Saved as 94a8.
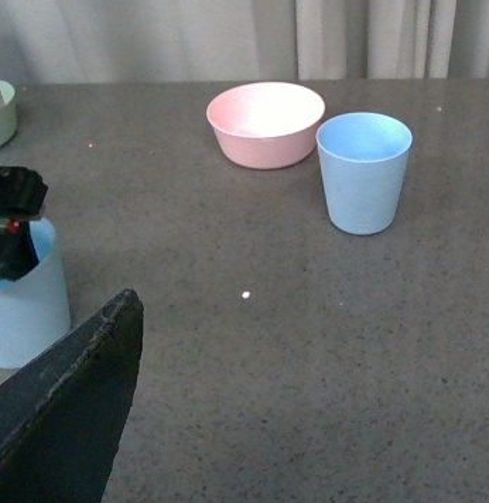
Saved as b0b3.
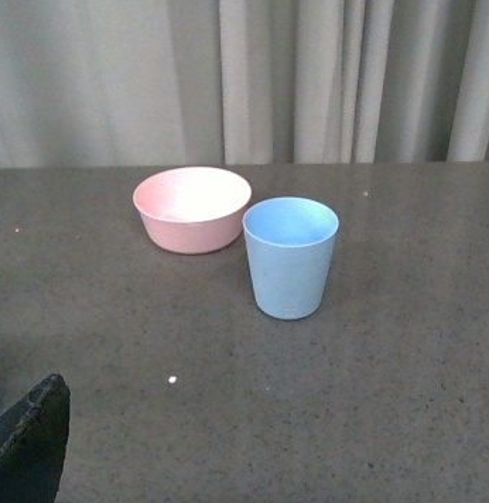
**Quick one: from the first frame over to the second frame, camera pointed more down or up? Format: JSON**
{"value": "up"}

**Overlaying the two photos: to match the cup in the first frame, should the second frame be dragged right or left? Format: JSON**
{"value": "right"}

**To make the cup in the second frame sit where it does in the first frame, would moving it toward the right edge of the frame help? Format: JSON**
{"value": "yes"}

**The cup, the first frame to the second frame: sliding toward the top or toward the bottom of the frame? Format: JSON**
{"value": "toward the bottom"}

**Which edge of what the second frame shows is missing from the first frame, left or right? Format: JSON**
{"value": "right"}

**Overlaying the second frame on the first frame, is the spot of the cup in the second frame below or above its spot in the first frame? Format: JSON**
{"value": "below"}

